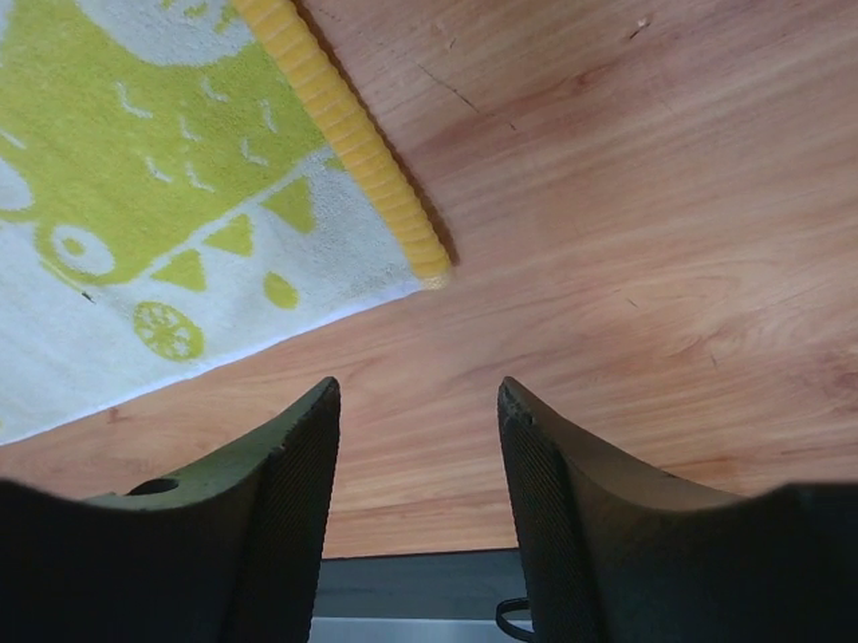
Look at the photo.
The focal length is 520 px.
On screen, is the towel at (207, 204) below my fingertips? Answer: No.
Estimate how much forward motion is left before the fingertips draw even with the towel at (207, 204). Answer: About 6.3 cm.
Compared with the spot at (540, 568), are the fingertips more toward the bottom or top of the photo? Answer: Top.
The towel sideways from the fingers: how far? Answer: Left by 7.3 cm.
